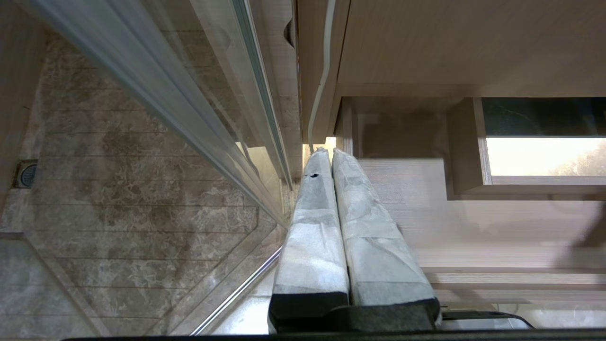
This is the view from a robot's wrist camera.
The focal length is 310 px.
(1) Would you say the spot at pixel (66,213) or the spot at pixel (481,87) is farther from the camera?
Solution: The spot at pixel (66,213)
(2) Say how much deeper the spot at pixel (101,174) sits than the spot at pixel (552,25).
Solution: Approx. 50.2 cm
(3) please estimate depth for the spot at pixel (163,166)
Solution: Approx. 85.2 cm
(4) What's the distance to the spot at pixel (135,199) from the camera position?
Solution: Approx. 82.5 cm
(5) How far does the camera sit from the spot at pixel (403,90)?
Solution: Approx. 49.0 cm
